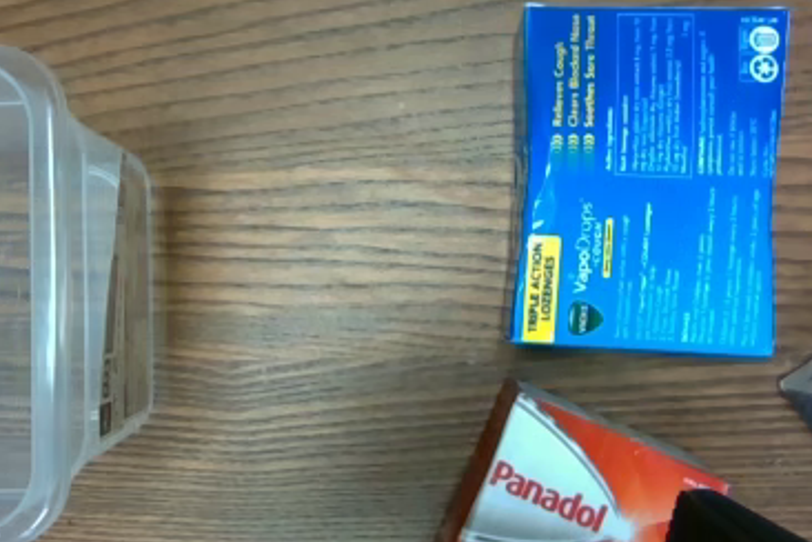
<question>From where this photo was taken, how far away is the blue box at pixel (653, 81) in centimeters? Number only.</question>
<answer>23.1</answer>
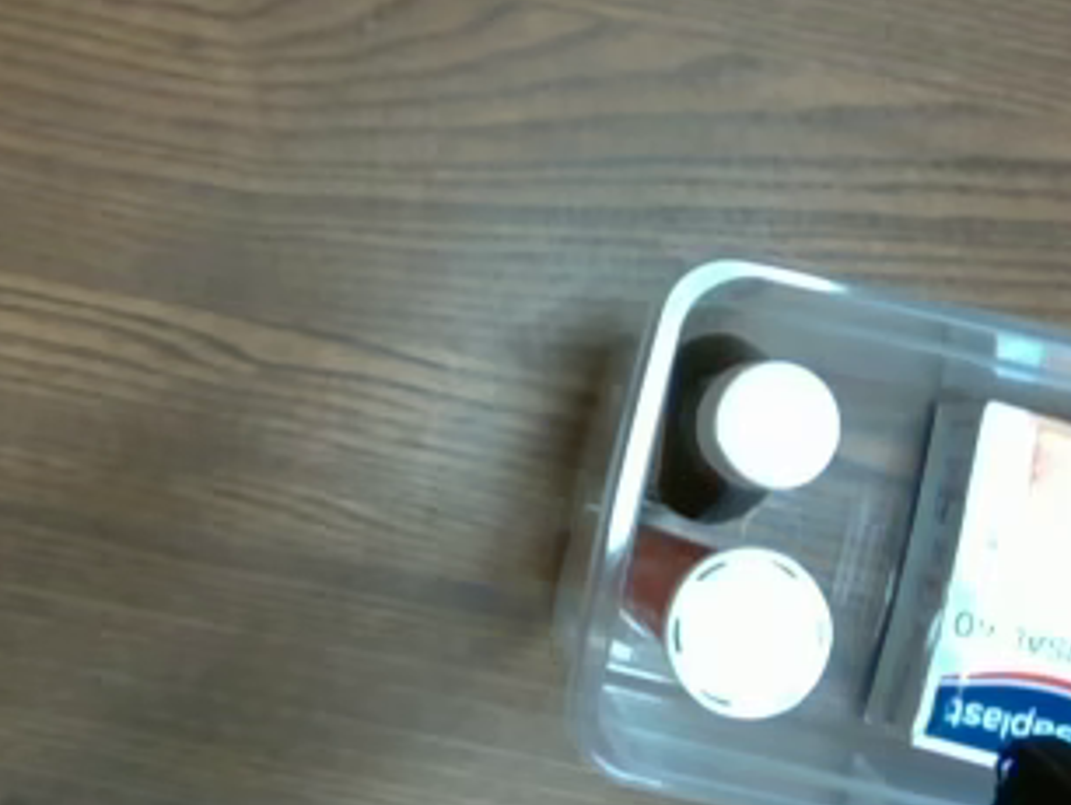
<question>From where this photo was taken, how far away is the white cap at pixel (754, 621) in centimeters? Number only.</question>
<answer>23.1</answer>
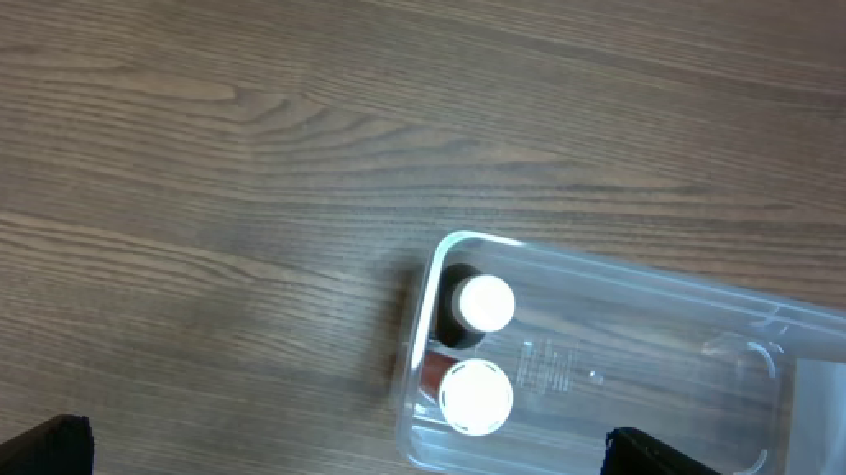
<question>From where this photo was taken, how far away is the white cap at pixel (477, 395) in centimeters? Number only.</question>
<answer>24.1</answer>
